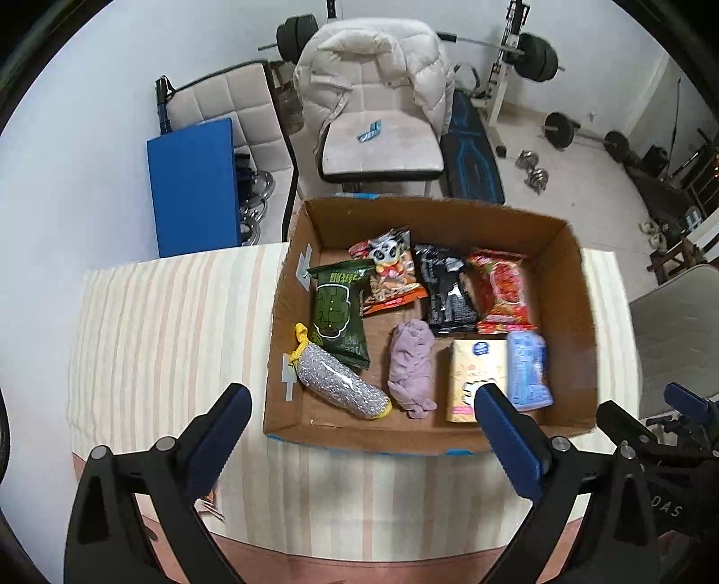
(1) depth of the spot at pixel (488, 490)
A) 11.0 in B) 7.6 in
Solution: A
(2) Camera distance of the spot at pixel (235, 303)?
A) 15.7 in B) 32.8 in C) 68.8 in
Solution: A
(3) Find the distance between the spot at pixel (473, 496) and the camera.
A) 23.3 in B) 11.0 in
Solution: B
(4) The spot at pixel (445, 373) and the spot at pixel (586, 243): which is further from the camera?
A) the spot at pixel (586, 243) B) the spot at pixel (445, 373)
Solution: A
